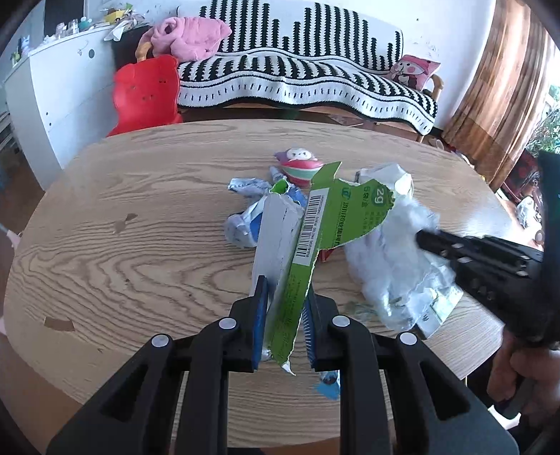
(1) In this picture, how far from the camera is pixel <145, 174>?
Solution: 308 millimeters
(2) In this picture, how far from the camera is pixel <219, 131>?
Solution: 404 millimeters
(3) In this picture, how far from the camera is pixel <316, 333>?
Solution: 75 millimeters
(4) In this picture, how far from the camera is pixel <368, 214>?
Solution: 95 millimeters
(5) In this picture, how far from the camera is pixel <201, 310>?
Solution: 195 millimeters
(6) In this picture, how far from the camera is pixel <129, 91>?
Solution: 670 millimeters
